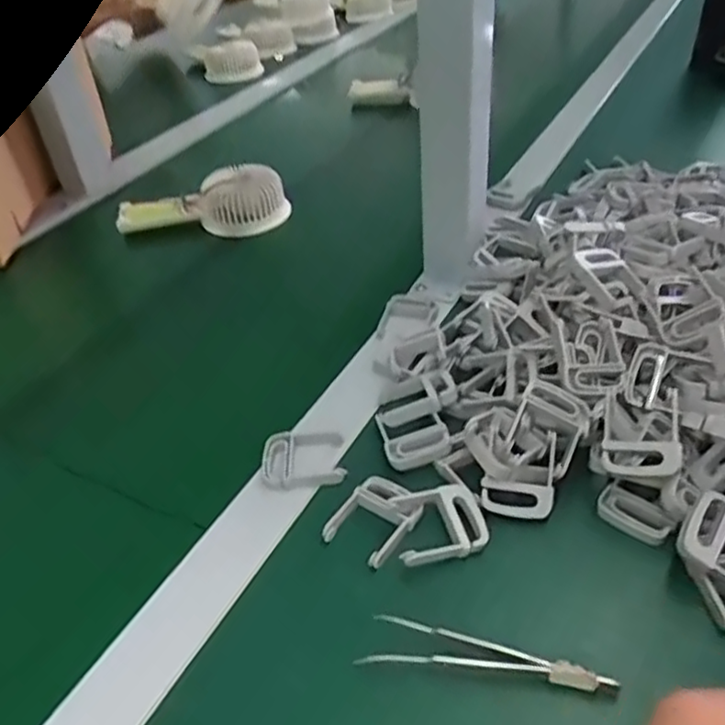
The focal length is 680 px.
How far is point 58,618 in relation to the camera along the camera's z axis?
730 mm

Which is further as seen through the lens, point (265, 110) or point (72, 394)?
point (265, 110)

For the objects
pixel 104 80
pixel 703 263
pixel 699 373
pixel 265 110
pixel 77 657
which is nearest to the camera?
pixel 699 373

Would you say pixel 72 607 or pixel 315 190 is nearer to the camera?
pixel 72 607

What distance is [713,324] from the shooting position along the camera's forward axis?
0.399 metres

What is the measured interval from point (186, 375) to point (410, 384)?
0.362 m

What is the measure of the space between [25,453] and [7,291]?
18.8cm

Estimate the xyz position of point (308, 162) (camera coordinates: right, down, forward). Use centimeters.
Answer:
(-8.7, -32.2, 109.5)

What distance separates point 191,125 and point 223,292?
0.643m

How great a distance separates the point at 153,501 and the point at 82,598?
0.127 metres

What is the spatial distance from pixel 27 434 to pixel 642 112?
3.377 feet

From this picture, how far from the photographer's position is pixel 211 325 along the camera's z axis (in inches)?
27.60

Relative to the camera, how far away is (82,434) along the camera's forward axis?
76.3 centimetres

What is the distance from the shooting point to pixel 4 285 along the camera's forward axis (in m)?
0.689

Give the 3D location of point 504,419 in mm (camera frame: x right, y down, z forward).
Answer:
(83, 34, 396)

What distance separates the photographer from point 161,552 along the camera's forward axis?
759mm

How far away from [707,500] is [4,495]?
70.9cm

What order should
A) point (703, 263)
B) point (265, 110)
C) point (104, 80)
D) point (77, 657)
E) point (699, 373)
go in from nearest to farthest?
point (699, 373) < point (703, 263) < point (77, 657) < point (265, 110) < point (104, 80)

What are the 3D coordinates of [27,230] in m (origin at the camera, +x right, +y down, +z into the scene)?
(-0.344, -0.135, 0.697)

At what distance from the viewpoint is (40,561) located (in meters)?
0.747

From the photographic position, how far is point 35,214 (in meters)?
0.718

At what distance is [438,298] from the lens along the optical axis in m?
0.549

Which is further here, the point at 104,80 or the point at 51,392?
the point at 104,80
